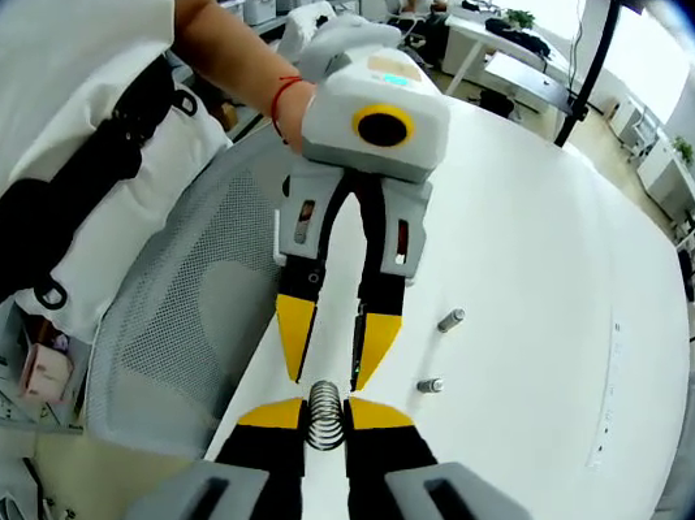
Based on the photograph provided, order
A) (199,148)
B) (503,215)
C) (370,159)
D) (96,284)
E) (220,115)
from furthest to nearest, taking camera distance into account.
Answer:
(220,115), (503,215), (199,148), (96,284), (370,159)

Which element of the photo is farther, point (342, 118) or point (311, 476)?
point (311, 476)

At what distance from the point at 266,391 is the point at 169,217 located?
0.231m

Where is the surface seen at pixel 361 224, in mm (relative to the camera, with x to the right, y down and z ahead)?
(21, -53, 406)

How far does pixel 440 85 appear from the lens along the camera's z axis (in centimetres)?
214.1

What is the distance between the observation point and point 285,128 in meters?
0.193

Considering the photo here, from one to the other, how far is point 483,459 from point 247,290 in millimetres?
388

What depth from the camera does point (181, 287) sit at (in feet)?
0.884

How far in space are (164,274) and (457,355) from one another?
1.188 ft

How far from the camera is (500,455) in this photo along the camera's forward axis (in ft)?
0.818

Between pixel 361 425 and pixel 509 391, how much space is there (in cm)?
32.2

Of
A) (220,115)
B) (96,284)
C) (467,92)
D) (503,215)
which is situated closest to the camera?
(96,284)

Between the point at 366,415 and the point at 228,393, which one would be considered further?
the point at 228,393

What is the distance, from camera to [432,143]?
0.120 meters

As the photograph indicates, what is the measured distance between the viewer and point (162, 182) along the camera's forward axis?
19.3cm

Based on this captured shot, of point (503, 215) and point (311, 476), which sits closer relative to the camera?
point (311, 476)

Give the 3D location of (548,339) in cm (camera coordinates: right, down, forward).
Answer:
(30.8, 11.5, 32.1)

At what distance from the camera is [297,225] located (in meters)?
0.150

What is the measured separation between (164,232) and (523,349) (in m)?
0.478

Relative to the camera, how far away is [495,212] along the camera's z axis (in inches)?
16.75

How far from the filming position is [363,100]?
104mm

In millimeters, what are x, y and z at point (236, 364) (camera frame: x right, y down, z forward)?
(-146, 138, 323)

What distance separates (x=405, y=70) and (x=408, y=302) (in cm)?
28.9
